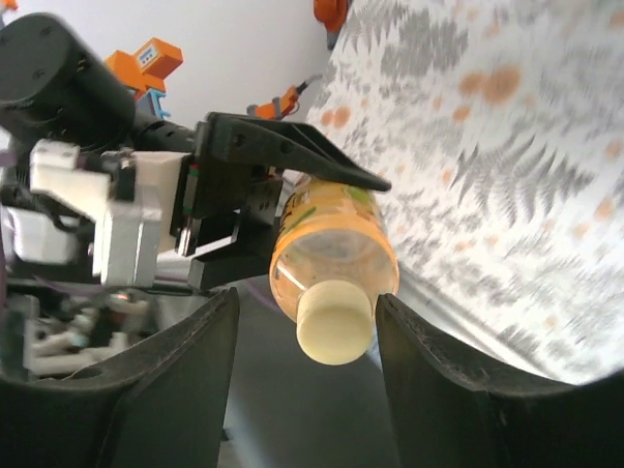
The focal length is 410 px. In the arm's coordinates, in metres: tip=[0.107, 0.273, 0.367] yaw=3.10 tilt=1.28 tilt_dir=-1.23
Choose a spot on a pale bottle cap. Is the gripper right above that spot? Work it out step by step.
Pale bottle cap: at (333, 322)
Going straight down, the gripper lands at: (330, 301)
Offset right in the image ≈ 0.000 m
Offset up in the image ≈ -0.009 m
Image right, in the arm's axes = (cos(yaw), sin(yaw)) = (cos(3.10), sin(3.10)) = (-0.999, 0.042)
Image up, in the arm's axes = (-sin(yaw), cos(yaw)) = (-0.042, -0.999)
Move = offset right · image right + offset up · image up = 0.000 · (-0.999, 0.042) + (-0.009) · (-0.042, -0.999) = (0.000, 0.009) m
Goal = tip + move = (0.107, 0.273) + (0.000, 0.009) = (0.107, 0.282) m
Length of the move = √(0.000² + 0.009²) = 0.009 m
Lined up (within 0.02 m)? 0.009 < 0.02, so yes
